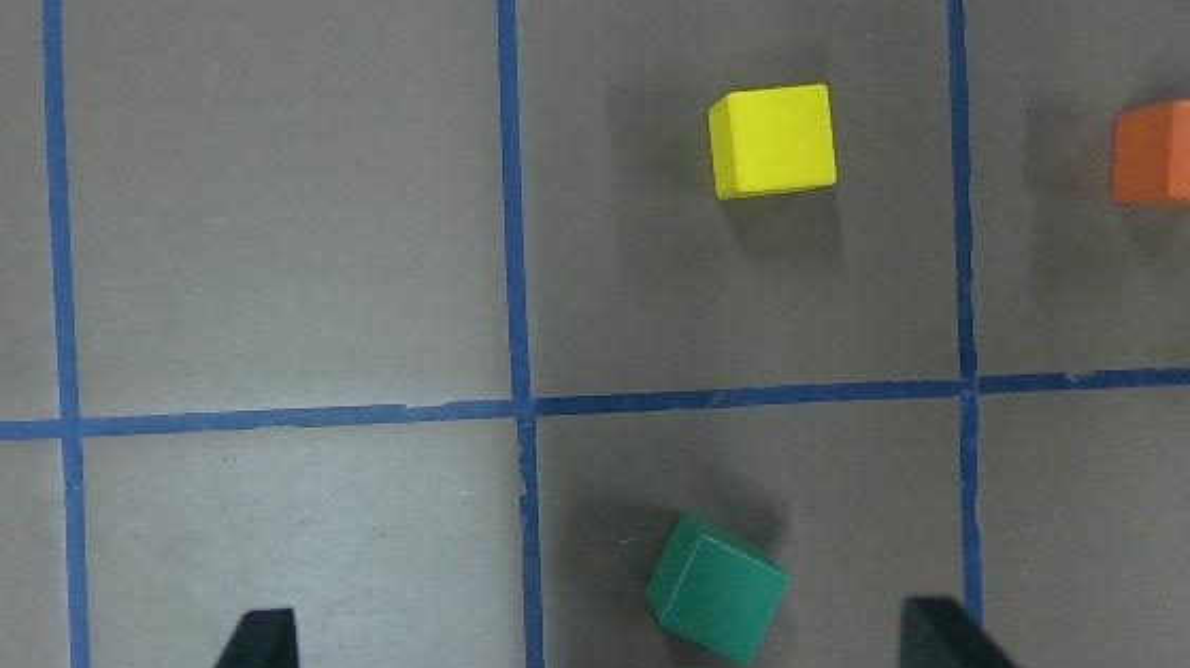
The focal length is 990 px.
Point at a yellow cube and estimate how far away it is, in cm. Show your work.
Location: (771, 135)
Opposite edges: (711, 147), (832, 135)
Size in pixels = sqrt((832 - 711)^2 + (147 - 135)^2) = 122 px
Real size ≈ 5.9 cm
Distance = focal length * real size / size in pixels = 990 * 5.9 / 122 = 47.9 cm
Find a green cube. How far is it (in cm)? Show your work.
Location: (714, 592)
Opposite edges: (658, 562), (774, 616)
Size in pixels = sqrt((774 - 658)^2 + (616 - 562)^2) = 128 px
Real size ≈ 6.2 cm
Distance = focal length * real size / size in pixels = 990 * 6.2 / 128 = 48.0 cm
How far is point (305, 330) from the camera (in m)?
0.52
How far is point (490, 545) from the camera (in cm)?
52.7
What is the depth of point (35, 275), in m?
0.52
